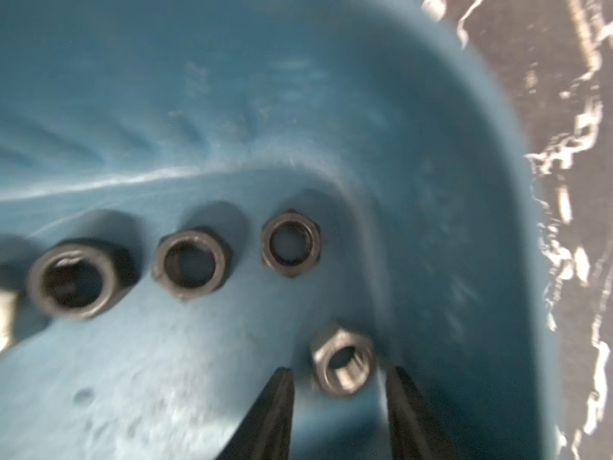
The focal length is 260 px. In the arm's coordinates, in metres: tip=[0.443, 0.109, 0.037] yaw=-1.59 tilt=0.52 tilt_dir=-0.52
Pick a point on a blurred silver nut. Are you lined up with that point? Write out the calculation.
Blurred silver nut: at (342, 363)
Spot straight below the gripper: (337, 368)
Error right in the picture ≈ 0.003 m
Error up in the picture ≈ -0.001 m
Picture right, in the arm's axes = (cos(yaw), sin(yaw)) = (cos(-1.59), sin(-1.59)) = (-0.019, -1.000)
Picture up, in the arm's axes = (-sin(yaw), cos(yaw)) = (1.000, -0.019)
Move = error right × picture right + error up × picture up = 0.003 × (-0.019, -1.000) + (-0.001) × (1.000, -0.019) = (-0.001, -0.003) m
Goal = tip + move = (0.443, 0.109) + (-0.001, -0.003) = (0.442, 0.106) m
Length of the move = √((-0.001)² + (-0.003)²) = 0.003 m
Lined up (within 0.02 m)? 0.003 < 0.02, so yes
